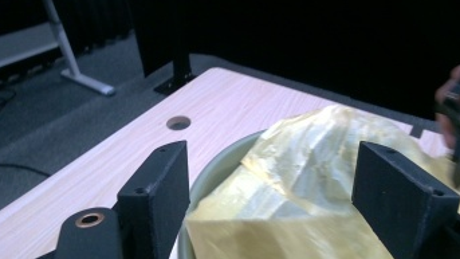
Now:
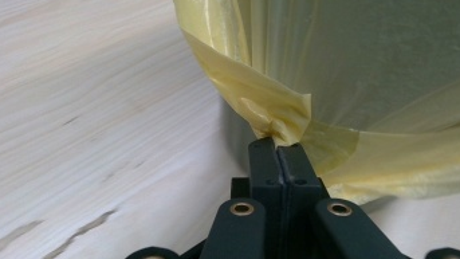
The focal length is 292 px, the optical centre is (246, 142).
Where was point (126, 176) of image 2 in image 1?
out of view
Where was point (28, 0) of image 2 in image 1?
[56, 221]
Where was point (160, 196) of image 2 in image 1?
out of view
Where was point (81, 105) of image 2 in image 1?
out of view
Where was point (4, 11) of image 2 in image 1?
[42, 237]
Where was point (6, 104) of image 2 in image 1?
out of view
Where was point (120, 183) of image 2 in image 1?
out of view
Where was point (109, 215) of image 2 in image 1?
out of view
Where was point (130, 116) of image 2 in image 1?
out of view
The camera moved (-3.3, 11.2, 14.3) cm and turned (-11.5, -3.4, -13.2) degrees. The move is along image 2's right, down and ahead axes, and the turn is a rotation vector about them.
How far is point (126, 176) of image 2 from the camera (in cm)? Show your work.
In image 1: out of view, so can't triangulate
Estimated depth ≈ 19.5 cm
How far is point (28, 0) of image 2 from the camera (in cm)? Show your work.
In image 1: (56, 221)
Lens distortion: small
Corrected for the turn = (56, 221) rotated by (11.5, 3.4, 13.2) degrees = (77, 119)
Parallax in y = 119 - 0 = 119 px
Pixels from centre = 119 - 142 = -23 px
Depth = (focal length * move down - pixels from centre * move ahead) / parallax = (292 * 11.2 - (-23) * 14.3) / 119 = (3270.4 - (-328.9)) / 119 = 3599.3 / 119 = 30.2 cm
